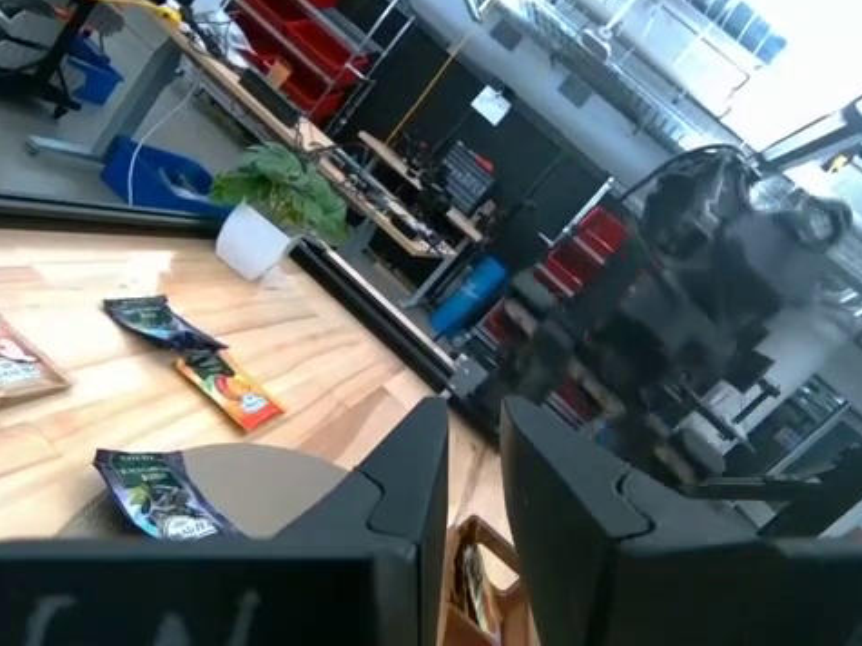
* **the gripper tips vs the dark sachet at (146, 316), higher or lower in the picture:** lower
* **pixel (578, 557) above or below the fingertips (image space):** below
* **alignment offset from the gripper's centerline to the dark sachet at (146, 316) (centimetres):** 22 to the left; 9 down
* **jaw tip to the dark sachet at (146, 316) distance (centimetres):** 39
